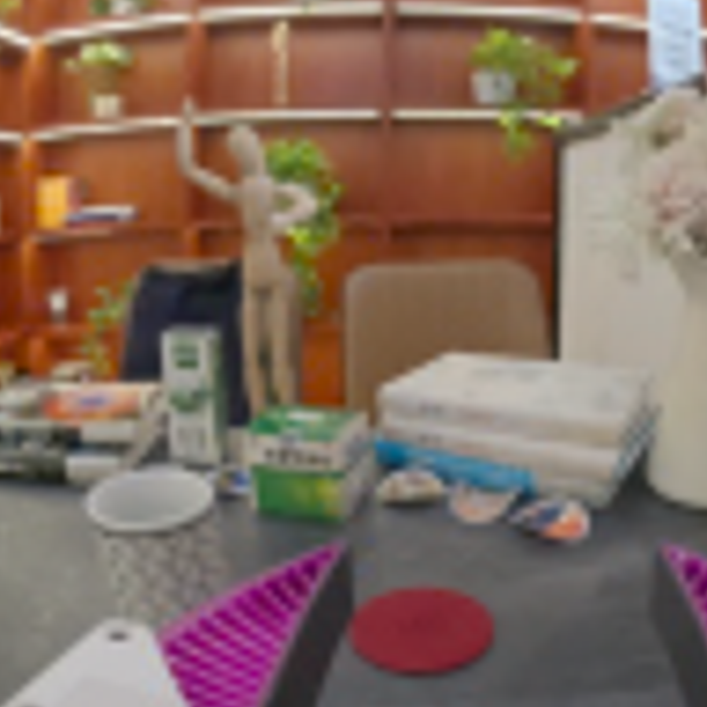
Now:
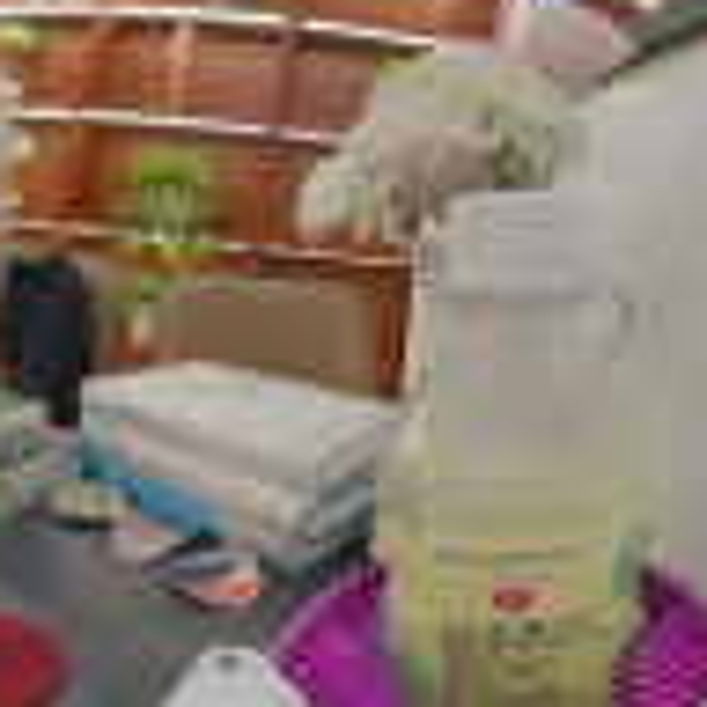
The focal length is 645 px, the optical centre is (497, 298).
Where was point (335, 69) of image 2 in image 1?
[433, 46]
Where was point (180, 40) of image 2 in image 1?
[278, 37]
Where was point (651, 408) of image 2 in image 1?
out of view
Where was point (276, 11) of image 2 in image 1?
out of view
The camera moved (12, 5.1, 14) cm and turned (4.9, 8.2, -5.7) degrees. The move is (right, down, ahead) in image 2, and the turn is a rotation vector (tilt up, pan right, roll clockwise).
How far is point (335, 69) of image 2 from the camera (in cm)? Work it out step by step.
In image 1: (433, 46)
Lens distortion: too large to triangulate
Depth ≈ 237.8 cm
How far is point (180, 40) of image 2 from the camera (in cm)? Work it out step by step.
In image 1: (278, 37)
Lens distortion: too large to triangulate
Depth ≈ 214.6 cm
